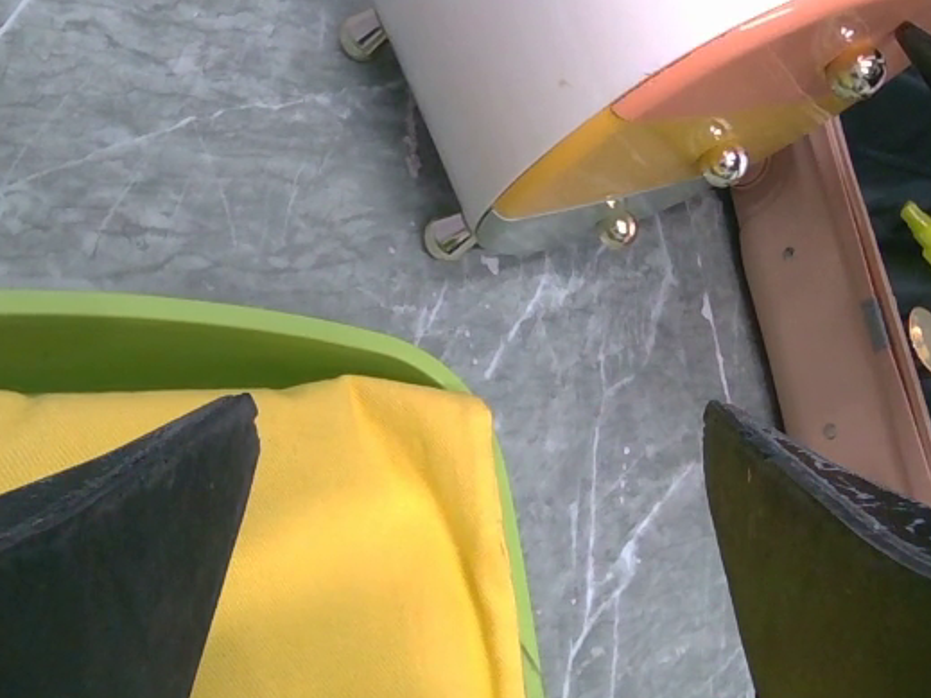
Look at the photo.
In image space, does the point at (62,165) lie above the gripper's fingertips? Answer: Yes
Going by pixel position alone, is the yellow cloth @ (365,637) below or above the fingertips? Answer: Below
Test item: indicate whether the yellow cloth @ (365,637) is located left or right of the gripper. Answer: Left
